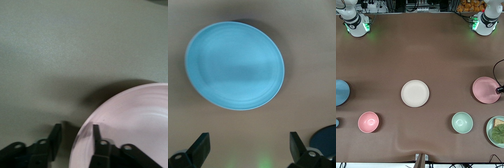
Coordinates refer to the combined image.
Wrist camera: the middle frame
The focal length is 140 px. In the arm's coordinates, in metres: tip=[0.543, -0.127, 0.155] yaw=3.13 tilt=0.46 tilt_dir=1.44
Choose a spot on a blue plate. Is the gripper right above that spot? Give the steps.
Blue plate: at (234, 65)
Spot straight below the gripper: (257, 72)
Error right in the picture ~ -0.049 m
Error up in the picture ~ 0.015 m
Picture right, in the arm's axes = (cos(yaw), sin(yaw)) = (cos(3.13), sin(3.13)) = (-1.000, 0.012)
Picture up, in the arm's axes = (-sin(yaw), cos(yaw)) = (-0.012, -1.000)
Move = error right * picture right + error up * picture up = -0.049 * (-1.000, 0.012) + 0.015 * (-0.012, -1.000) = (0.049, -0.016) m
New position = tip + move = (0.543, -0.127) + (0.049, -0.016) = (0.592, -0.143) m
Distance to move = sqrt(0.049**2 + (-0.016)**2) = 0.052 m
Lined up (within 0.02 m)? 0.052 >= 0.02, so no
